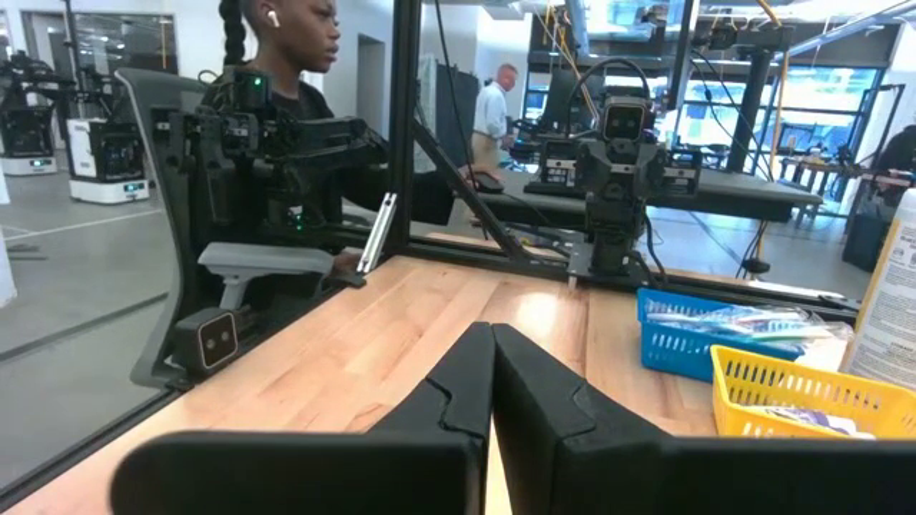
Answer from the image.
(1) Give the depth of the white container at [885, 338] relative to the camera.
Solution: 45 centimeters.
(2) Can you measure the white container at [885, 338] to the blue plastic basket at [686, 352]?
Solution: 19 centimeters.
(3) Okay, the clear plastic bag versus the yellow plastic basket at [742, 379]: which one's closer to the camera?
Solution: The yellow plastic basket.
